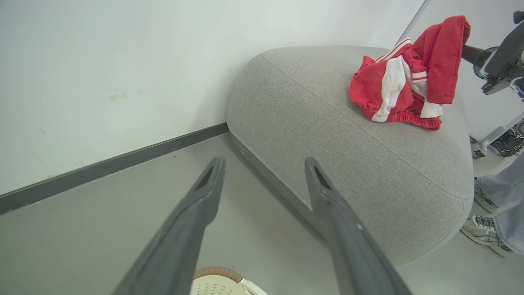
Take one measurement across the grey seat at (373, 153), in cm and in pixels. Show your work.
Real span: about 52.7 cm
Opposite edges: (240, 72), (469, 212)
Apparent span = sqrt((469 - 240)^2 + (212 - 72)^2) = 268 px
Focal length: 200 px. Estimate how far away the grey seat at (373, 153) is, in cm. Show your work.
Depth = focal length * real span / apparent span = 200 * 52.7 / 268 = 39.3 cm
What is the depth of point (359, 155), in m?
0.359
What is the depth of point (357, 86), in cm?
37.0
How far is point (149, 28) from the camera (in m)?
0.332
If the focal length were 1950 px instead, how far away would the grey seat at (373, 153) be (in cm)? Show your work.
Depth = focal length * real span / apparent span = 1950 * 52.7 / 268 = 383.5 cm
